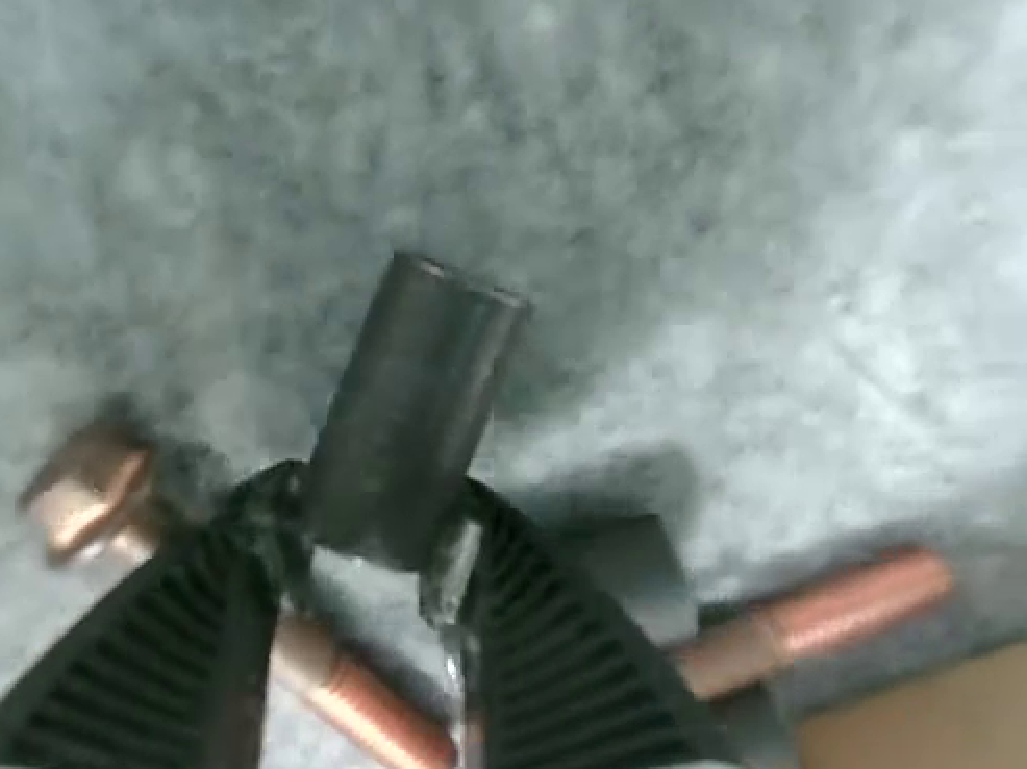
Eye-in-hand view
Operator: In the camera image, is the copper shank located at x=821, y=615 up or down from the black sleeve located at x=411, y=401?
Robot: down
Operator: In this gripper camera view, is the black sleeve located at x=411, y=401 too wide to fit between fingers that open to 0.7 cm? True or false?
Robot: True
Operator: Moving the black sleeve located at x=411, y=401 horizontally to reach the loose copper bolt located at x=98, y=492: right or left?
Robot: left
